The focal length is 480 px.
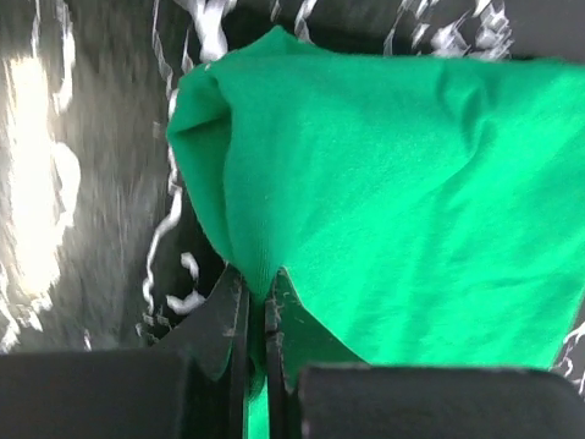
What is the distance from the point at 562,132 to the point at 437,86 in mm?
65

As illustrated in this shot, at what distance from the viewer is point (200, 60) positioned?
179 mm

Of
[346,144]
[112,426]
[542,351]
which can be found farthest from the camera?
[542,351]

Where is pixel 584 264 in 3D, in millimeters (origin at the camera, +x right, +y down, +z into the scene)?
(145, 22, 243)

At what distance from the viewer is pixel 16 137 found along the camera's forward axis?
17.2 cm

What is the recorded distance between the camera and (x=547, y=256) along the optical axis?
0.236 m

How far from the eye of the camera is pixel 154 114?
7.18 inches

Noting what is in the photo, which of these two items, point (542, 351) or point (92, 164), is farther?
point (542, 351)

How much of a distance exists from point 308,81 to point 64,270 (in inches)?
5.13

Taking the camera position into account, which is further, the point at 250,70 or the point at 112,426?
the point at 250,70

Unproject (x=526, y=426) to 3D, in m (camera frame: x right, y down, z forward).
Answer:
(0.016, 0.014, 0.032)

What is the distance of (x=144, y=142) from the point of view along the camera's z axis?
0.609ft

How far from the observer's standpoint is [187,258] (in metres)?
0.212

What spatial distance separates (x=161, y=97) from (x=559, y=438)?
0.174 meters

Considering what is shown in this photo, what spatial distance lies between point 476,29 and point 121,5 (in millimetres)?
143

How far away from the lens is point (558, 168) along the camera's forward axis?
0.721ft

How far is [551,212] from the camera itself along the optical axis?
0.227 m

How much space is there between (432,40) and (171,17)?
106mm

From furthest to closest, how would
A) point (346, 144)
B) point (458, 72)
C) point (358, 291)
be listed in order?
point (358, 291), point (458, 72), point (346, 144)

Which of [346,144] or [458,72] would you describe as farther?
[458,72]

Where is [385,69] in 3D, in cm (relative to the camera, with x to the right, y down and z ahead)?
(3.4, -5.6, 17.9)

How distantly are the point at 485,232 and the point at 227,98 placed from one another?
143 millimetres

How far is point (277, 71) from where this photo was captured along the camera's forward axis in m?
0.153
